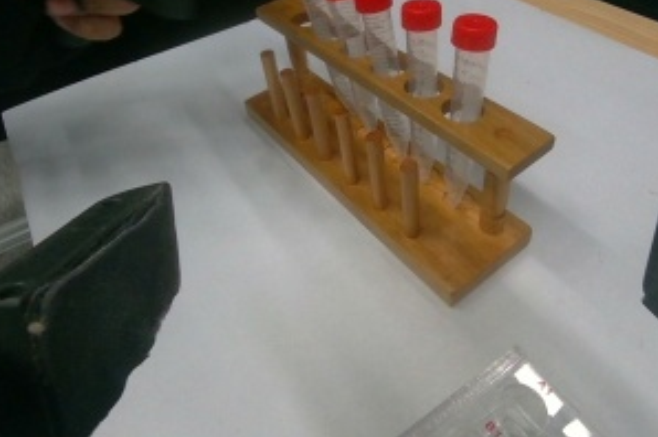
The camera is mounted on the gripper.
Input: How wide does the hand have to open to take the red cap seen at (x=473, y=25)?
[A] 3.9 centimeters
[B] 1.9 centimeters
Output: B
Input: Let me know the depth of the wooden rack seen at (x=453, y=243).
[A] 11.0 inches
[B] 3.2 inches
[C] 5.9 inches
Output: A
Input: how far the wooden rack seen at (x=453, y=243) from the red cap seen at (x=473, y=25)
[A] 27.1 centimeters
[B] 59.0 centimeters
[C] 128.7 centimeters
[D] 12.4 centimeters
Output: D
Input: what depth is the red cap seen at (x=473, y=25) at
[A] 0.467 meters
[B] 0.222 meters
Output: B
